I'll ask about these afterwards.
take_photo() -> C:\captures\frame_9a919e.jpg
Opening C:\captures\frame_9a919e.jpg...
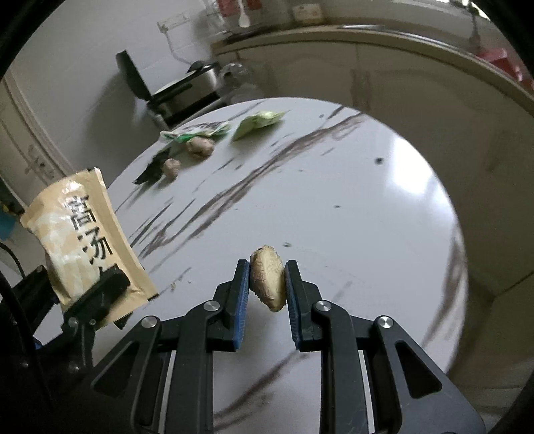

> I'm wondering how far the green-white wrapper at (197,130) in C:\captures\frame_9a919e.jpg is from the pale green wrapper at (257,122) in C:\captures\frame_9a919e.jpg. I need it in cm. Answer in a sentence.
The pale green wrapper at (257,122) in C:\captures\frame_9a919e.jpg and the green-white wrapper at (197,130) in C:\captures\frame_9a919e.jpg sit about 10.1 centimetres from each other.
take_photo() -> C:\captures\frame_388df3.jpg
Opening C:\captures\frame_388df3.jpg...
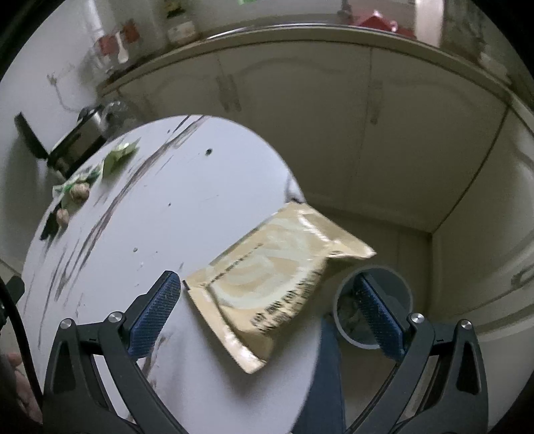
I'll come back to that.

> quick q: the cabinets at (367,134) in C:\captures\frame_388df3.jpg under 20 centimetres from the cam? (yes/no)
no
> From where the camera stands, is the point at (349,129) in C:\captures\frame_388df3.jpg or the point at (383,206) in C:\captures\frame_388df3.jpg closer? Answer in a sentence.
Comparing the point at (349,129) in C:\captures\frame_388df3.jpg and the point at (383,206) in C:\captures\frame_388df3.jpg, the smaller distance from the camera belongs to the point at (349,129) in C:\captures\frame_388df3.jpg.
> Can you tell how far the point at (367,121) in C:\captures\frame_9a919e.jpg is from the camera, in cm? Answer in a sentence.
The distance from the camera to the point at (367,121) in C:\captures\frame_9a919e.jpg is 22.4 centimetres.
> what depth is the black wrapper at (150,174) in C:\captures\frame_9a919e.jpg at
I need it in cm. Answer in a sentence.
The photo places the black wrapper at (150,174) in C:\captures\frame_9a919e.jpg at a depth of 29.2 centimetres.
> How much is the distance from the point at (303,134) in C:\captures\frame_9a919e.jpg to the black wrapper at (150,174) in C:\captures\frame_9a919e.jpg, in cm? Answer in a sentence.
The point at (303,134) in C:\captures\frame_9a919e.jpg and the black wrapper at (150,174) in C:\captures\frame_9a919e.jpg are 24.0 centimetres apart.
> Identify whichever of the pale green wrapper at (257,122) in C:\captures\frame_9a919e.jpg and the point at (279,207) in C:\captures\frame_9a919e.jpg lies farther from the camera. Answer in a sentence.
In terms of distance to the camera, between the pale green wrapper at (257,122) in C:\captures\frame_9a919e.jpg and the point at (279,207) in C:\captures\frame_9a919e.jpg the larger belongs to the pale green wrapper at (257,122) in C:\captures\frame_9a919e.jpg.
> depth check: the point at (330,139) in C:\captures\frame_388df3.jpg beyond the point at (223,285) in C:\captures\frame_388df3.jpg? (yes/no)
yes
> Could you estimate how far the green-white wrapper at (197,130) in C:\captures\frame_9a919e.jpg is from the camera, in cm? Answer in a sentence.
The green-white wrapper at (197,130) in C:\captures\frame_9a919e.jpg appears at a camera distance of 29.0 centimetres.
